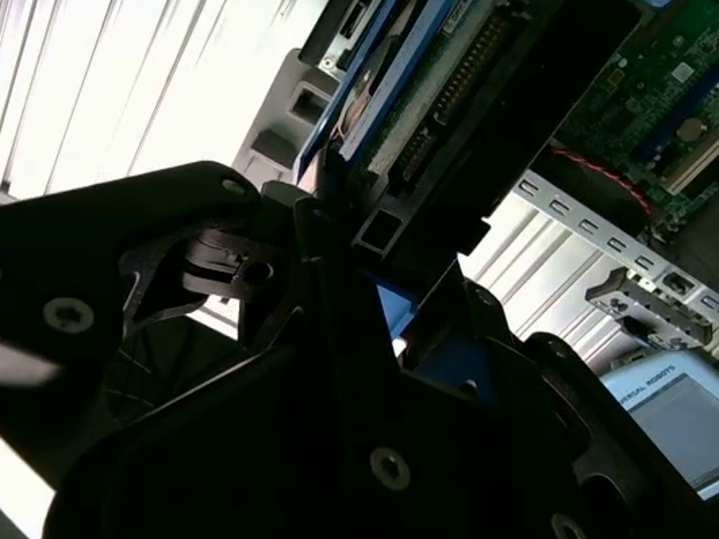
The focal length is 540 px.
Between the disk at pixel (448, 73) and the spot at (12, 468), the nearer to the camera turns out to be the spot at (12, 468).
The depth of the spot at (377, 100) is 151mm.
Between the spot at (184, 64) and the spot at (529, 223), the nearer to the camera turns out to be the spot at (184, 64).
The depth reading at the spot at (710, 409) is 577mm.
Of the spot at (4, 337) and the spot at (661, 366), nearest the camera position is the spot at (4, 337).
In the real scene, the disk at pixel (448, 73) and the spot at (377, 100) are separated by 48mm, point to point.
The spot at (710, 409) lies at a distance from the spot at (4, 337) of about 672mm.
